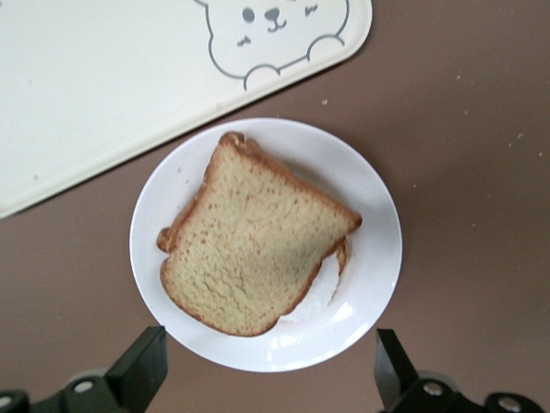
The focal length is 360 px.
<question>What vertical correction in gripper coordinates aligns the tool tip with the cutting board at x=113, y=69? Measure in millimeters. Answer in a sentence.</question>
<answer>It's 155 mm up in the gripper's frame.</answer>
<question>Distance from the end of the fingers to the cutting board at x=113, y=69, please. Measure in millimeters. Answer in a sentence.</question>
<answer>The fingertips are 249 mm from the cutting board.</answer>
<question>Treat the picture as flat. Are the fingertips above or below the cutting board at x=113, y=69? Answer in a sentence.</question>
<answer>In the picture, the fingertips are below the cutting board at x=113, y=69.</answer>
